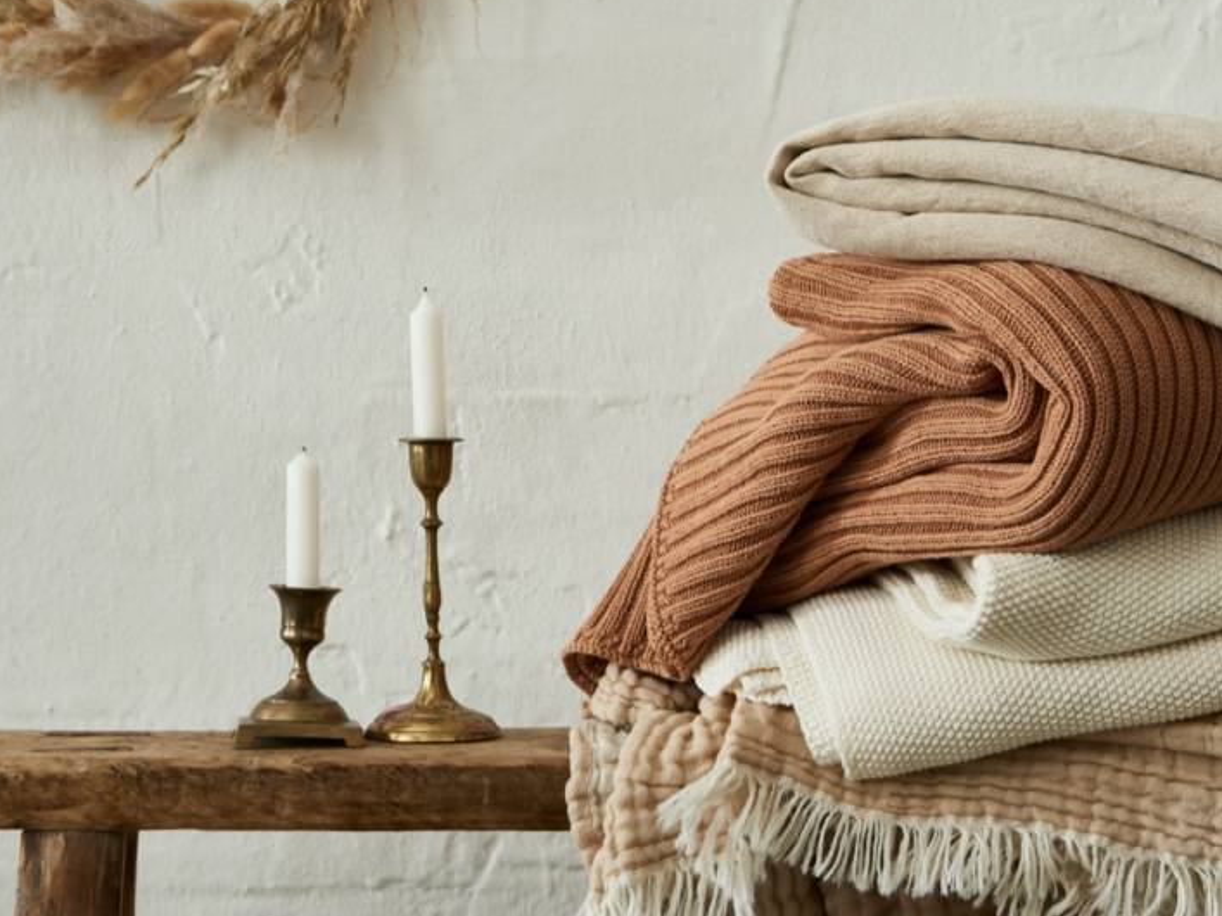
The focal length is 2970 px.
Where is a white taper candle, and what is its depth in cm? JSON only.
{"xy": [427, 370], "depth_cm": 179.9}
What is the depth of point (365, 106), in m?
2.013
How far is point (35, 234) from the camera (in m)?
2.011
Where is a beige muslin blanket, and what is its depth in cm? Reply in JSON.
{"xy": [1183, 204], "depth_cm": 153.2}
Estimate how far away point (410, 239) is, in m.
2.011
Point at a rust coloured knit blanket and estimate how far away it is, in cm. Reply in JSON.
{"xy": [1070, 434], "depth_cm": 151.2}
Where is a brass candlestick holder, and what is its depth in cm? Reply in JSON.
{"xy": [434, 693], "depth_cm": 180.4}
